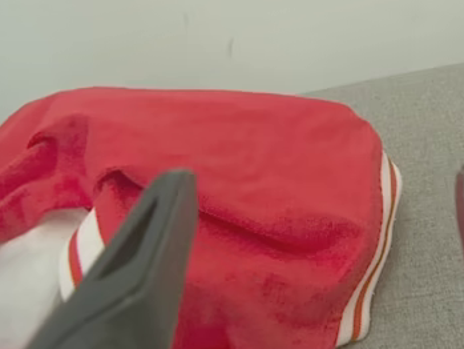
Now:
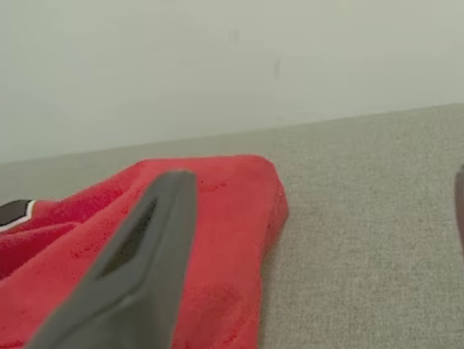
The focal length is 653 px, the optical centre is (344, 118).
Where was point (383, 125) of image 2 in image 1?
[334, 99]
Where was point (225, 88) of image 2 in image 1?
[178, 73]
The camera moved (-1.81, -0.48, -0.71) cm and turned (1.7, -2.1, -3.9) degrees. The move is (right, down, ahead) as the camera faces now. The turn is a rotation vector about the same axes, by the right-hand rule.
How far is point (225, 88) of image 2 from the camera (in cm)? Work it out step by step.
Match in image 1: (178, 73)
Lens distortion: small
Without the rotation = (178, 73) rotated by (-1.7, 2.1, 3.9) degrees = (206, 82)
Parallax in x = 206 - 225 = -19 px
Pixels from centre = 206 - 344 = -138 px
Depth = (focal length * move right - pixels from centre * move ahead) / parallax = (653 * (-1.81) - (-138) * (-0.71)) / (-19) = (-1181.93 - 97.98) / (-19) = -1279.91 / (-19) = 67.4 cm
